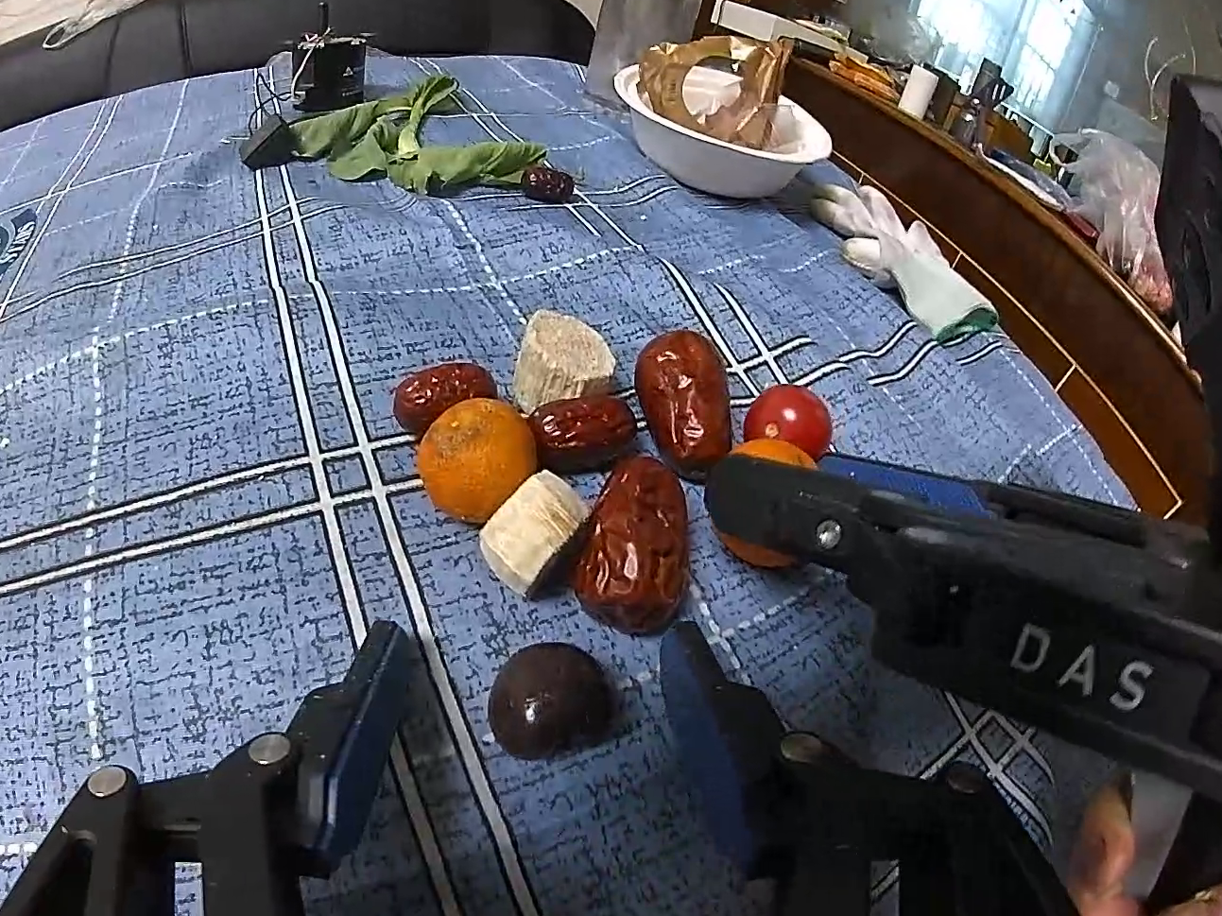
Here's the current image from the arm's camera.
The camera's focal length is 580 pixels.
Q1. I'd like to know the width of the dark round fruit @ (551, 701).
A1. approx. 1.0in

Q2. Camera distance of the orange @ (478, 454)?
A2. approx. 5.3in

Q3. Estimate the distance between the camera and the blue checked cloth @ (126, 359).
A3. approx. 6.3in

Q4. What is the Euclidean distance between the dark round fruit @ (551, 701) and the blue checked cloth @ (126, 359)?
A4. approx. 6.9in

